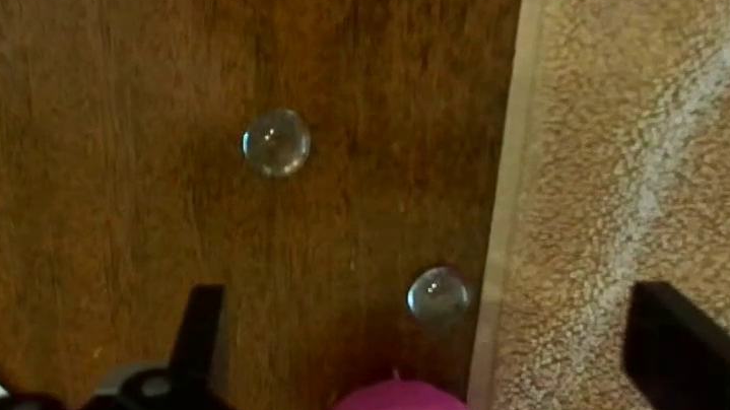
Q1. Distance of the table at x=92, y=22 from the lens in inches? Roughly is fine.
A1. 8

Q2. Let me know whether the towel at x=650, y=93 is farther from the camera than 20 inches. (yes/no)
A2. no

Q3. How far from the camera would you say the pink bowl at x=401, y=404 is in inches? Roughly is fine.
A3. 8

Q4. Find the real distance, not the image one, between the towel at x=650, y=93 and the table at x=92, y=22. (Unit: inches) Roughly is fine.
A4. 6

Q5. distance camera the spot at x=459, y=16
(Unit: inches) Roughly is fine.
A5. 8

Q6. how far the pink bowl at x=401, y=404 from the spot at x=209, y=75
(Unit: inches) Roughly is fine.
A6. 4

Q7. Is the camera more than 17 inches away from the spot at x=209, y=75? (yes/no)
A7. no

